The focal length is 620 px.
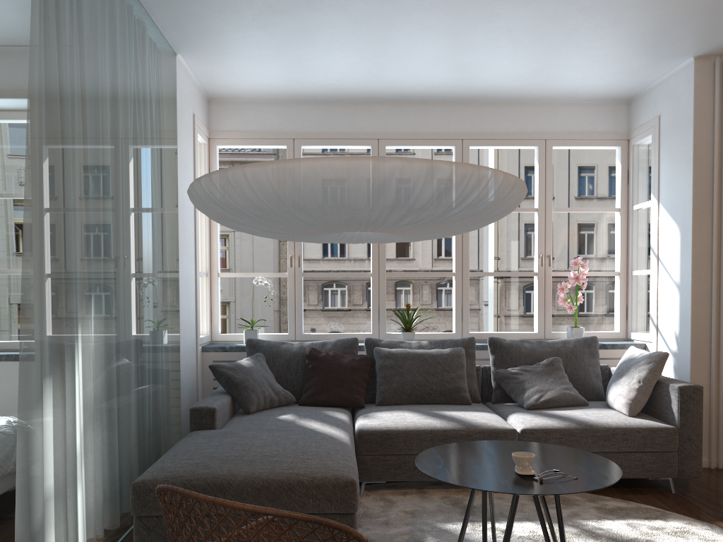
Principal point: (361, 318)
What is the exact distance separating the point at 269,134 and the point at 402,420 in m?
2.66

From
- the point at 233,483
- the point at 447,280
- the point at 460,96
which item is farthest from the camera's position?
the point at 447,280

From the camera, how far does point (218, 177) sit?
227 cm

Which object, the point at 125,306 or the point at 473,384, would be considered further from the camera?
the point at 473,384

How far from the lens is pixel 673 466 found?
12.1 feet

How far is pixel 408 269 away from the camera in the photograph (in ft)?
195

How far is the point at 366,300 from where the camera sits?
60476mm

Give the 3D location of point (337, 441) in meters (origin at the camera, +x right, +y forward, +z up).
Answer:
(-0.12, 3.25, -0.64)

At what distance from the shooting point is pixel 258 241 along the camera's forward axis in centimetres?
6186

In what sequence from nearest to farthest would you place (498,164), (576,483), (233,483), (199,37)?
(576,483), (233,483), (199,37), (498,164)

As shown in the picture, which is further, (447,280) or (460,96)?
(447,280)

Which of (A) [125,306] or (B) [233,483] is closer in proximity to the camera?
(B) [233,483]

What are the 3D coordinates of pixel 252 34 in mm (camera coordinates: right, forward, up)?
(-667, 3819, 1732)

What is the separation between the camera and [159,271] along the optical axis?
3719 mm

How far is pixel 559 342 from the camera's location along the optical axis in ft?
15.2

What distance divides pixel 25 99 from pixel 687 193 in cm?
402

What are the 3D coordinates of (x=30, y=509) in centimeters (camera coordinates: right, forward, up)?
(-115, 217, -67)

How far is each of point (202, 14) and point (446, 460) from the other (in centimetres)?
279

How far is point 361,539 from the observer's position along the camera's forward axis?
1.32 metres

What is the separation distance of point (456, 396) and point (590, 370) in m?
1.04

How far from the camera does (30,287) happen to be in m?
2.18

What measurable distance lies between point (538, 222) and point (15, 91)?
404 centimetres

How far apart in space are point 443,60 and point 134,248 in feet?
7.99
